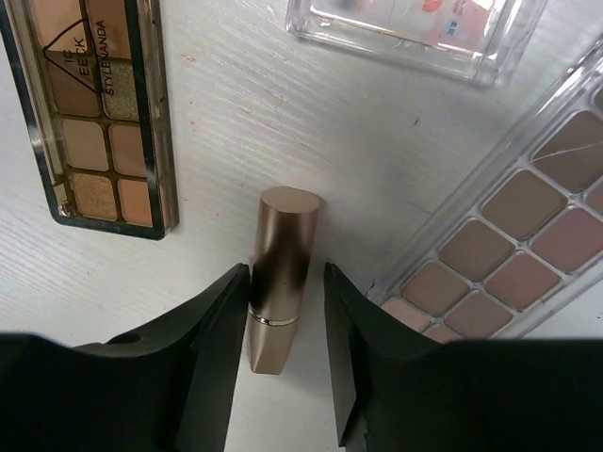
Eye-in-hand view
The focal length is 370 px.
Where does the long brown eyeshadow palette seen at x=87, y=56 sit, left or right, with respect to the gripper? Left
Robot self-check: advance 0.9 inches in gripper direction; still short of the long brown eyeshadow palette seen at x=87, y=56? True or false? True
